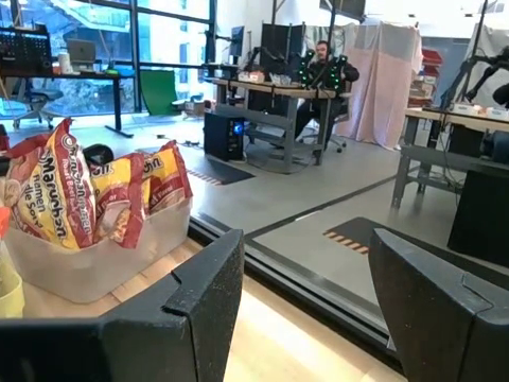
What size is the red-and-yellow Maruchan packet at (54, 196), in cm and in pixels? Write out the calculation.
Actual size ~ 10.7 cm
Edges: (54, 133), (54, 243)
Apparent size = 243 - 133 = 110 px
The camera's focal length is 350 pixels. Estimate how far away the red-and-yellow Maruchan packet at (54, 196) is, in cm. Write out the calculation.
Distance from the camera = focal length * actual size / apparent size = 350 * 10.7 / 110 = 34.0 cm
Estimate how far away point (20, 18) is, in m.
3.75
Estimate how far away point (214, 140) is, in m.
3.82
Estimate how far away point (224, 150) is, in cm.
375.9
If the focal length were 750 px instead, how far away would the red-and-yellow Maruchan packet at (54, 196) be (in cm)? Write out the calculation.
Distance from the camera = focal length * actual size / apparent size = 750 * 10.7 / 110 = 73.0 cm
